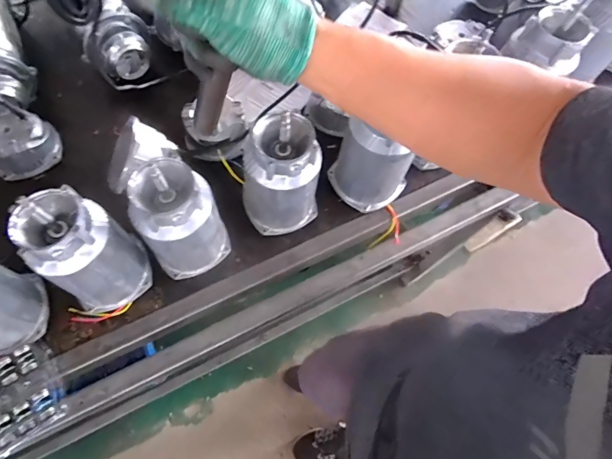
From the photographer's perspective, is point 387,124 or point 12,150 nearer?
point 387,124

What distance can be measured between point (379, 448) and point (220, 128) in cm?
58.5

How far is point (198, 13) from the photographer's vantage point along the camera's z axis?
249 millimetres

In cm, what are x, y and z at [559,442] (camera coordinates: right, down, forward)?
(13.1, 11.1, 20.9)

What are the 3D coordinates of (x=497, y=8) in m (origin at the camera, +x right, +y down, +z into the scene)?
(0.473, -0.553, 0.986)

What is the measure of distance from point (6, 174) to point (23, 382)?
1.334 feet

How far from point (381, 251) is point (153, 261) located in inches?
16.42

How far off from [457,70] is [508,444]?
27.5cm

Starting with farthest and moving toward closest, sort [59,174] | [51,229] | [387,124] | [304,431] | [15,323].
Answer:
[304,431], [59,174], [15,323], [51,229], [387,124]

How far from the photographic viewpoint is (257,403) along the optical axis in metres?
1.327

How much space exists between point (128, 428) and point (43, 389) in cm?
92.9

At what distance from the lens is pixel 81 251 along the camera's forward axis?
1.574 feet

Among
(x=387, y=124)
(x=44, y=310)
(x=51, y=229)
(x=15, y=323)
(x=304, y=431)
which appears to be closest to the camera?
(x=387, y=124)

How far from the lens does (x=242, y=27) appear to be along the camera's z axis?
258 millimetres

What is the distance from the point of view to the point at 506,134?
319 millimetres

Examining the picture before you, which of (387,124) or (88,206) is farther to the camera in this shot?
(88,206)

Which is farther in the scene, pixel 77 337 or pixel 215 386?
pixel 215 386

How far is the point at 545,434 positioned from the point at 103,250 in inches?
20.58

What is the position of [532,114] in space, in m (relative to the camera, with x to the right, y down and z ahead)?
(0.180, -0.093, 0.319)

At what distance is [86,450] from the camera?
4.081 feet

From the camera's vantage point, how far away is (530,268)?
4.283ft

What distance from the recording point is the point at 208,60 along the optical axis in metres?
0.299

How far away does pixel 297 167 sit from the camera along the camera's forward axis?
541mm
